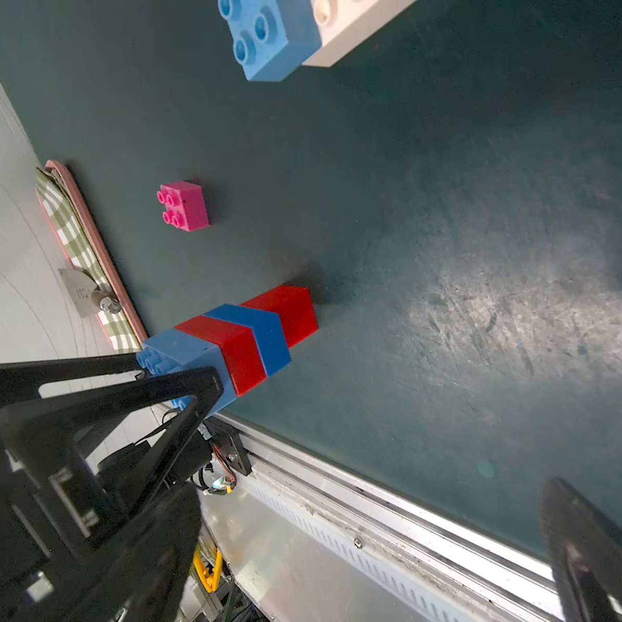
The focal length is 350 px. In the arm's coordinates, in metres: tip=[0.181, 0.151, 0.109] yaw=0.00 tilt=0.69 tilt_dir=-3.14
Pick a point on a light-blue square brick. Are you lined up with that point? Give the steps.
Light-blue square brick: pixel (268, 38)
Spot straight below the gripper: (499, 339)
Error right in the image ≈ -0.094 m
Error up in the image ≈ 0.114 m
Image right, in the arm's axes = (cos(yaw), sin(yaw)) = (cos(0.00), sin(0.00)) = (1.000, 0.000)
Image up, in the arm's axes = (-sin(yaw), cos(yaw)) = (0.000, 1.000)
Move = error right * image right + error up * image up = -0.094 * (1.000, 0.000) + 0.114 * (0.000, 1.000) = (-0.094, 0.114) m
Goal = tip + move = (0.181, 0.151) + (-0.094, 0.114) = (0.087, 0.265) m
Distance to move = sqrt((-0.094)^2 + 0.114^2) = 0.148 m
Lined up (within 0.02 m)? 0.148 >= 0.02, so no
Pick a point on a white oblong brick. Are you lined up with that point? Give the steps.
White oblong brick: pixel (351, 26)
Spot straight below the gripper: (499, 339)
Error right in the image ≈ -0.072 m
Error up in the image ≈ 0.118 m
Image right, in the arm's axes = (cos(yaw), sin(yaw)) = (cos(0.00), sin(0.00)) = (1.000, 0.000)
Image up, in the arm's axes = (-sin(yaw), cos(yaw)) = (0.000, 1.000)
Move = error right * image right + error up * image up = -0.072 * (1.000, 0.000) + 0.118 * (0.000, 1.000) = (-0.072, 0.118) m
Goal = tip + move = (0.181, 0.151) + (-0.072, 0.118) = (0.109, 0.269) m
Distance to move = sqrt((-0.072)^2 + 0.118^2) = 0.138 m
Lined up (within 0.02 m)? 0.138 >= 0.02, so no
